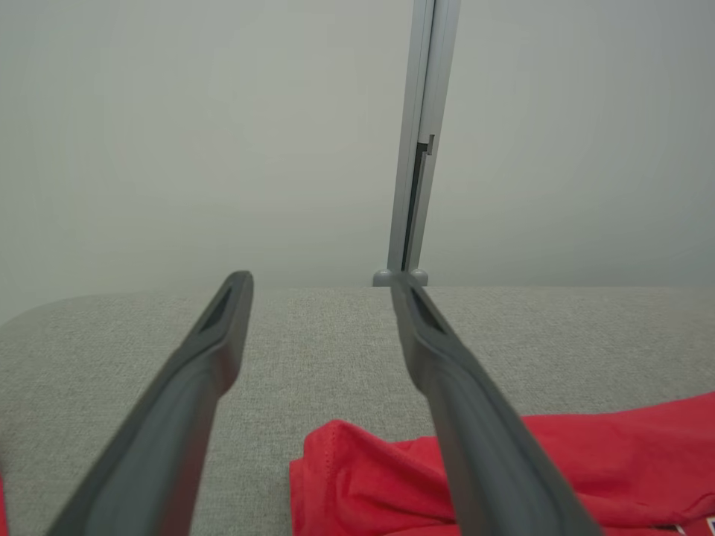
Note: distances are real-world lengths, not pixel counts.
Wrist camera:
Between pixel 240,388 and pixel 56,139, the distance is 59 cm.
The depth at pixel 206,364 is 7 cm.
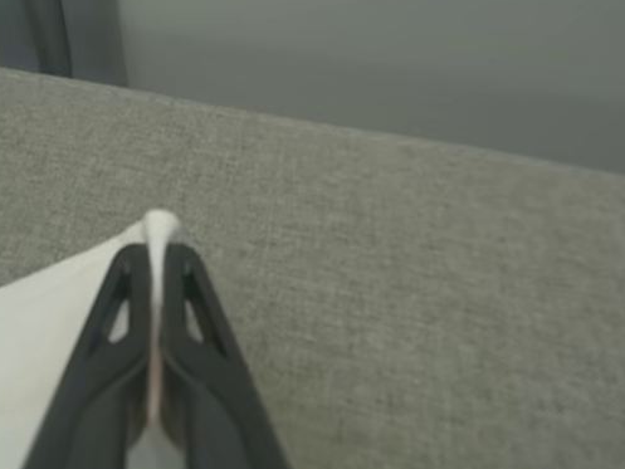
Between pixel 433,228 and pixel 448,45, the distance is 29 cm.
The depth at pixel 448,45 is 43 cm.
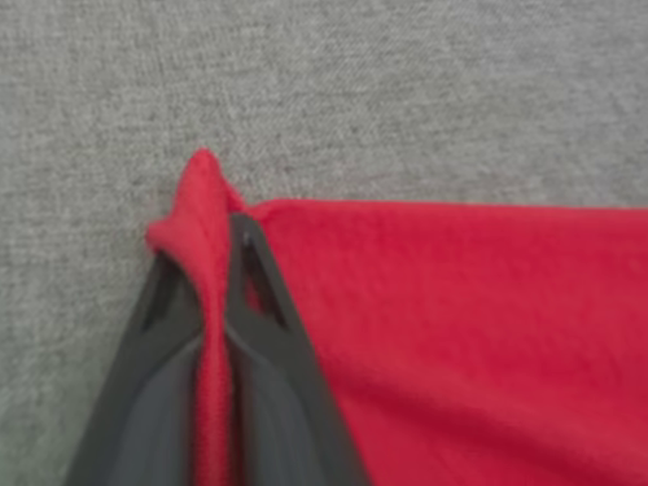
Between pixel 459,407 and pixel 577,8, the distance is 10 cm.
The depth at pixel 322,460 is 7 cm.
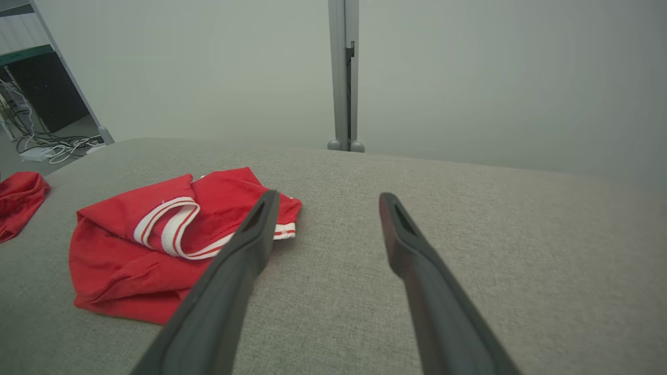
Between pixel 494,239 and pixel 359,325, the distance is 17 cm.
The depth at pixel 371,58 is 60 cm.
